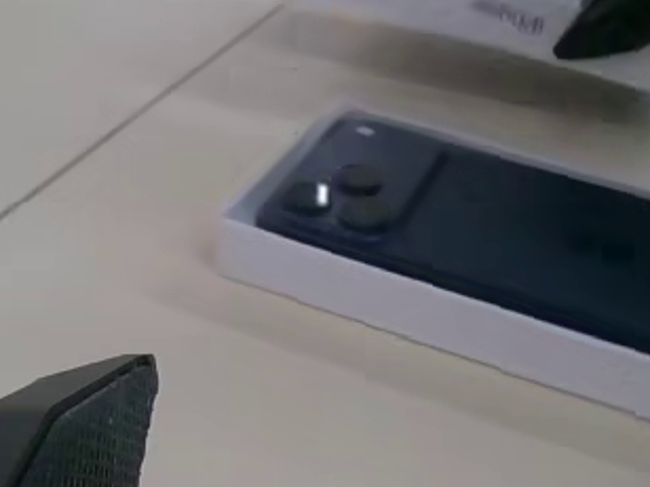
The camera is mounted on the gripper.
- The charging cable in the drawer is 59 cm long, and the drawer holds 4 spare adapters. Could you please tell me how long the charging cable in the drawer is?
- 59 cm
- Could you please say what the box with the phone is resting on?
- The box is resting on a pale, cream-coloured surface.
- Which of these is closer to the viewer: the white box located at [387, 294] or point [22, 462]? Reply in plain English.
- Of the white box located at [387, 294] and point [22, 462], the shallower in depth is point [22, 462].
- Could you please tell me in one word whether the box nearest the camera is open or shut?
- Open
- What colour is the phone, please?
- Dark blue
